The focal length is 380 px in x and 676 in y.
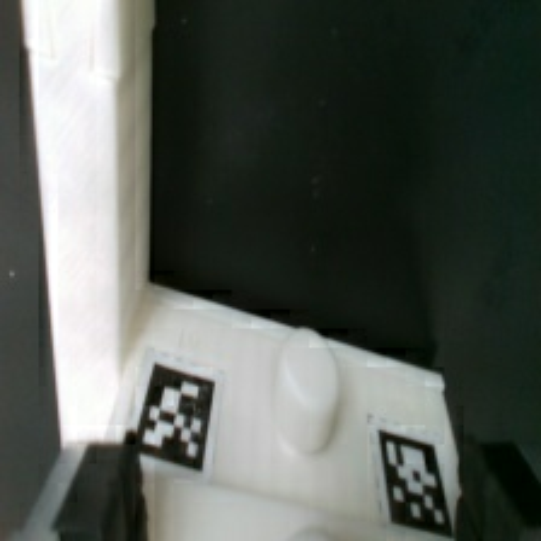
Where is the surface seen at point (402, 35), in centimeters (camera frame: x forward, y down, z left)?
(11.0, -3.7, -3.7)

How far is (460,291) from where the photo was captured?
0.137 meters

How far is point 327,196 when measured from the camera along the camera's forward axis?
0.127 meters

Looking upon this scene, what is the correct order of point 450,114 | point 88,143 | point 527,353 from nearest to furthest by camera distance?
point 88,143 → point 450,114 → point 527,353

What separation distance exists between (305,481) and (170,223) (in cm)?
6.6

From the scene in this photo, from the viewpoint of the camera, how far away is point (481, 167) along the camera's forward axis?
4.80 inches

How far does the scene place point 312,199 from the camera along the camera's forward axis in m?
0.127

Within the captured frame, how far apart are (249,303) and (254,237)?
0.053 ft

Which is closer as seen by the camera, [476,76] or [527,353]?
[476,76]

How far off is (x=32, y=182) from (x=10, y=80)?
20 millimetres

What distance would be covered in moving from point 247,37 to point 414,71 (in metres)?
0.049

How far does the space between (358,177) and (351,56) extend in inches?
0.88

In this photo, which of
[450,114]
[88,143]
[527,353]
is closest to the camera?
[88,143]

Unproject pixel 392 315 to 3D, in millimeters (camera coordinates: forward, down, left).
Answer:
(141, 10, -44)

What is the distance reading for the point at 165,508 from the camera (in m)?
0.089

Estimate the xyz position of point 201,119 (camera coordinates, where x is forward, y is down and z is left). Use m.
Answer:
(0.120, -0.026, 0.023)

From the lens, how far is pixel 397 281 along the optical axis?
136mm

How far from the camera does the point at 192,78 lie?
0.380 feet

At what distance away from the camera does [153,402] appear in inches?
4.32

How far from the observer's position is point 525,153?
12.0cm

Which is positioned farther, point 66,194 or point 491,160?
point 491,160

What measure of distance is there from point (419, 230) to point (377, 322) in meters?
0.025
